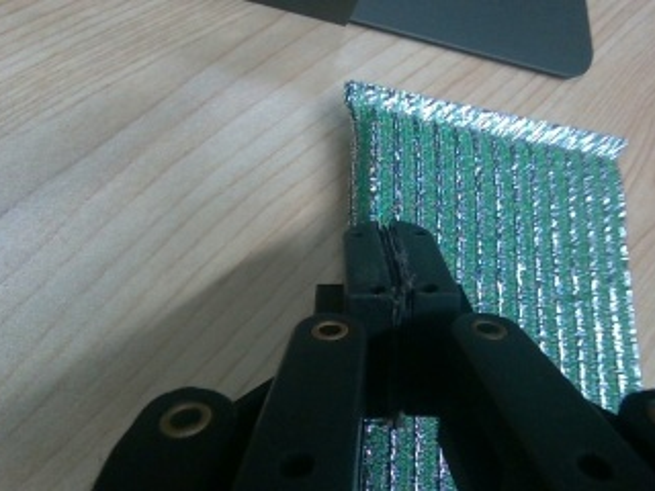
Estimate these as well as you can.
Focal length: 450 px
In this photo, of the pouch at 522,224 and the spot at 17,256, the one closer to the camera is the spot at 17,256.
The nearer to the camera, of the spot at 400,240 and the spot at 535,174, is the spot at 400,240.
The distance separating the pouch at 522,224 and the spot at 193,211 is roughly 0.093 m.
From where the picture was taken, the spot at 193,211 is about 0.115 m away.
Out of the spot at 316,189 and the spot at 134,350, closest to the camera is the spot at 134,350.
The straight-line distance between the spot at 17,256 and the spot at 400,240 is 0.086 m.
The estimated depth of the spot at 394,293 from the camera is 0.084 m.
